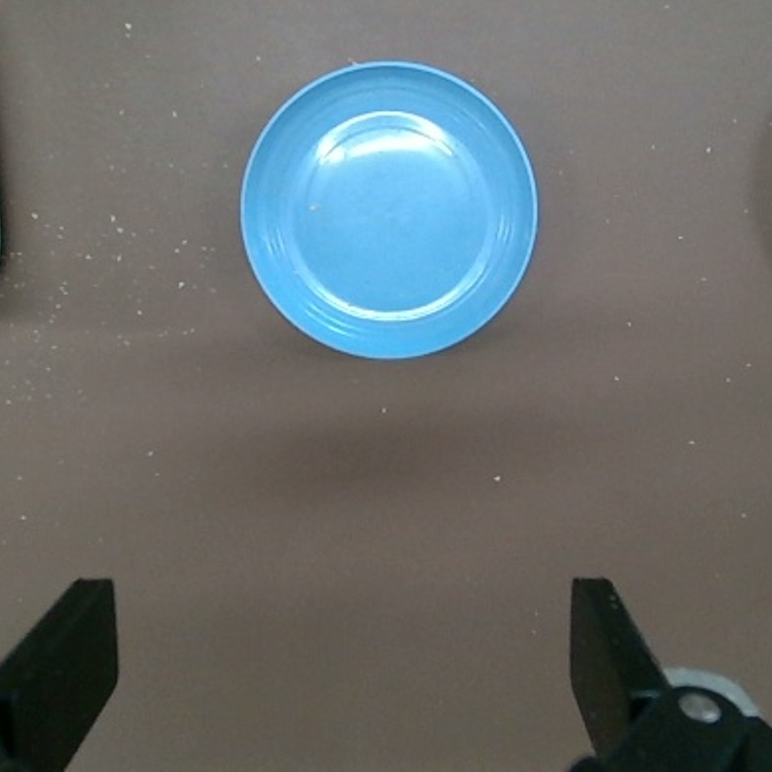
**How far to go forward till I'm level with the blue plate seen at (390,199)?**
0.38 metres.

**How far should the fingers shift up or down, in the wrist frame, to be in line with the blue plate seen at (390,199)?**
Up: 0.10 metres.

